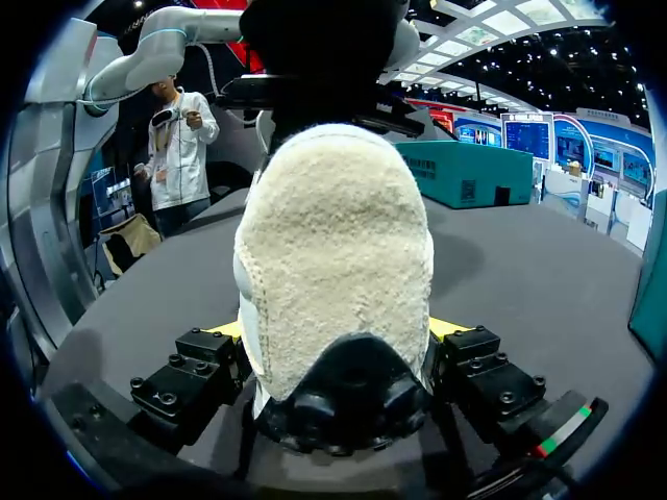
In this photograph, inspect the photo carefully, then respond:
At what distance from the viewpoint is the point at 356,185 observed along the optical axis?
0.060 meters

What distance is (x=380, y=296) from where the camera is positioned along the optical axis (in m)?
0.060

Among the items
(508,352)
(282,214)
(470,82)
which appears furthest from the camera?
(470,82)

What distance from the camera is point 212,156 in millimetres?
2212

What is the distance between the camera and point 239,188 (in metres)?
2.390

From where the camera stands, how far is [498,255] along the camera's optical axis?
22.1 centimetres

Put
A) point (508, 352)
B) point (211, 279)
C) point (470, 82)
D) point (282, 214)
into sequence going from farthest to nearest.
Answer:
point (470, 82) > point (211, 279) > point (508, 352) > point (282, 214)

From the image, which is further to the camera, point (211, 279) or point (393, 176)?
point (211, 279)

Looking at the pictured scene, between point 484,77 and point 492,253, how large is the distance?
7.015 metres

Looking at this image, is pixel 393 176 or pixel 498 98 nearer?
pixel 393 176

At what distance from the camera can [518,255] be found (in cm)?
21.2

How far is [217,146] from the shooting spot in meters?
2.190

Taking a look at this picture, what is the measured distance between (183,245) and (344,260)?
38.9 centimetres

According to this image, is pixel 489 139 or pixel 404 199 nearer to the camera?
pixel 404 199

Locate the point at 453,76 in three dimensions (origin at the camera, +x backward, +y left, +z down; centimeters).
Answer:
(-430.6, -325.4, -459.9)

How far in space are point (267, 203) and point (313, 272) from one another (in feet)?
0.077

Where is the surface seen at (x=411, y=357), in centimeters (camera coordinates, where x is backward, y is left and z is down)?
(-6.0, -2.3, 3.8)

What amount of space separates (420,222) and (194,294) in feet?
0.751

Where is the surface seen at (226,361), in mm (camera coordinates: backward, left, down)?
(-67, 43, 47)

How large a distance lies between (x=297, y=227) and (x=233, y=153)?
2.700 meters

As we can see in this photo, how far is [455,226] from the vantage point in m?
0.320

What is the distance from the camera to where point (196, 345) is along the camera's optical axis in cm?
6.3

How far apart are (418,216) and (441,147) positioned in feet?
1.439
